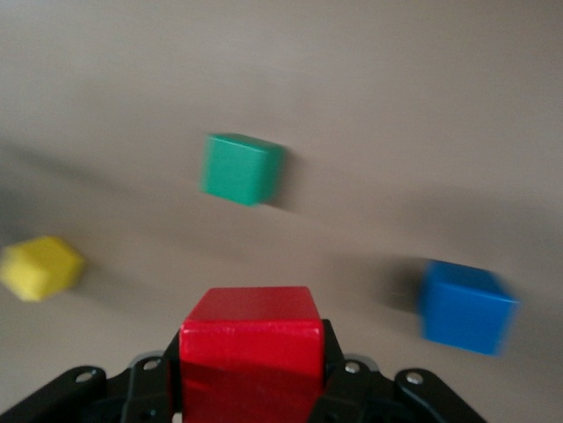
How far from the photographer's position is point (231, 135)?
28.9 cm

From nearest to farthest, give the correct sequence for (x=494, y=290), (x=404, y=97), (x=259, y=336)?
(x=259, y=336)
(x=494, y=290)
(x=404, y=97)

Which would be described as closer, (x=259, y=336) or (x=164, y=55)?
(x=259, y=336)

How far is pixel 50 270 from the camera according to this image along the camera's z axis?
0.38 meters

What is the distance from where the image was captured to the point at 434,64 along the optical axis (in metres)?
0.25

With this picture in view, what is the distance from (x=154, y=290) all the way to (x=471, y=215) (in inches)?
12.79

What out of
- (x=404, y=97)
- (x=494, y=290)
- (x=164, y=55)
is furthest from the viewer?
(x=164, y=55)

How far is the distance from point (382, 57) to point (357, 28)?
3.0 centimetres

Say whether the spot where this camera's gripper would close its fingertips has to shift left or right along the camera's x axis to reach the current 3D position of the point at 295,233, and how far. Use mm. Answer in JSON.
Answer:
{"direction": "right", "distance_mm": 21}

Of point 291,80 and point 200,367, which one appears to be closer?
point 200,367

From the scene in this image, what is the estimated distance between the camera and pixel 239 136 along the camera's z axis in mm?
291

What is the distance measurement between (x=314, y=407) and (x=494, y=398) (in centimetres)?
29.6

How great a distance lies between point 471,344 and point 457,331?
1.3 cm

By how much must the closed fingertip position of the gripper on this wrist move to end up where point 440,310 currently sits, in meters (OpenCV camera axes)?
(0.124, 0.011, 0.081)

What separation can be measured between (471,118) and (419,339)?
0.631 feet

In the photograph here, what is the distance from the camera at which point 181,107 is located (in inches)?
12.58

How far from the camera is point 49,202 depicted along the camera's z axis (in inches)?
15.57

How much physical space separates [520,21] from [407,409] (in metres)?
0.26

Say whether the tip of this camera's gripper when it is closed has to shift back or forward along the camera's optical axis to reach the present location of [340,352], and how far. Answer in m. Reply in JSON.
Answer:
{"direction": "back", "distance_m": 0.038}

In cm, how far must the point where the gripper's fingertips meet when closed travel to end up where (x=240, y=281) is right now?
18.4

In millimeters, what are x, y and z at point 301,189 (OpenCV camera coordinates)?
(16, -21, 304)

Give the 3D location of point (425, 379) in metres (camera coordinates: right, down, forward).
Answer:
(0.044, 0.052, 0.105)

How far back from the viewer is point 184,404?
11.8 centimetres

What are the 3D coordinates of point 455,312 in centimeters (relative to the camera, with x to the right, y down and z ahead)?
(12.3, 7.1, 24.3)

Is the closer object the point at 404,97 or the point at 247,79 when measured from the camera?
the point at 404,97

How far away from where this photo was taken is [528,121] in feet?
0.80

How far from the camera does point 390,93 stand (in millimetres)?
266
